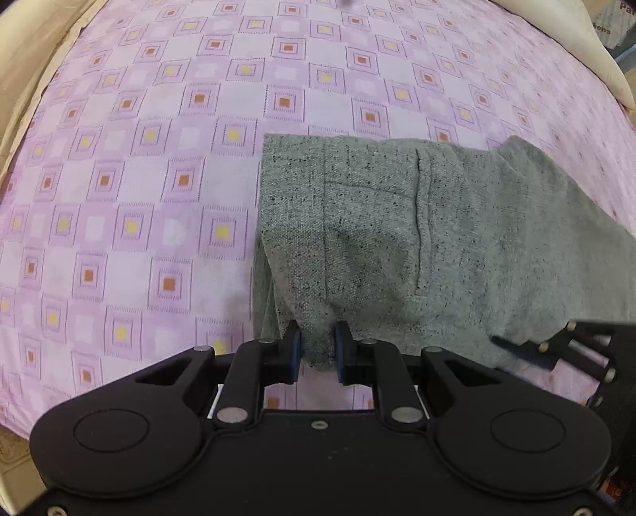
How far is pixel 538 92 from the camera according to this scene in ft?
1.207

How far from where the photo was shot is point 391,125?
0.914ft

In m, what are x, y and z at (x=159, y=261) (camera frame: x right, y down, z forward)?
(-0.124, 0.001, 0.210)

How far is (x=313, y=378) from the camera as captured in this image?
209 mm

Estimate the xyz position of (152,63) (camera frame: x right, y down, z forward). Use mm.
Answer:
(-188, -224, 244)

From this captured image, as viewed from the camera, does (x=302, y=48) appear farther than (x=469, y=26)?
No

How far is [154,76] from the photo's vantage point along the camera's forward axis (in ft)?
0.791

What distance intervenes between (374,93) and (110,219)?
29.0 centimetres

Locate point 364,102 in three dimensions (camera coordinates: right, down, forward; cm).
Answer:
(4.8, -16.5, 27.9)

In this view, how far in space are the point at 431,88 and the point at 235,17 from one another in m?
0.267

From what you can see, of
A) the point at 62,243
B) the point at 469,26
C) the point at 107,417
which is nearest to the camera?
the point at 107,417

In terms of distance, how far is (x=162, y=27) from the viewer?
0.844 ft

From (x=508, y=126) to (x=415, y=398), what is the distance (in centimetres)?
40.8

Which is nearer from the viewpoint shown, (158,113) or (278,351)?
(278,351)

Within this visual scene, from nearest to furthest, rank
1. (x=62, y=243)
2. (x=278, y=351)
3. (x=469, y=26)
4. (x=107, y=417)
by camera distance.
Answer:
(x=107, y=417) → (x=278, y=351) → (x=62, y=243) → (x=469, y=26)

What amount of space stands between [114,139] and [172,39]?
15.9cm

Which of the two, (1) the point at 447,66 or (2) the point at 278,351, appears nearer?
(2) the point at 278,351

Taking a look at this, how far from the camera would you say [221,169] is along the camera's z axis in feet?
0.766

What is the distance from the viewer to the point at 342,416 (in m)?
0.062

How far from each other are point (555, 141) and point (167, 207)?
1.796 ft

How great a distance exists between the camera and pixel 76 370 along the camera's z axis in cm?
17.6

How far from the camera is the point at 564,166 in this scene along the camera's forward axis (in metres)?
0.333

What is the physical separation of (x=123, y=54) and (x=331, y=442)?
42.3 cm
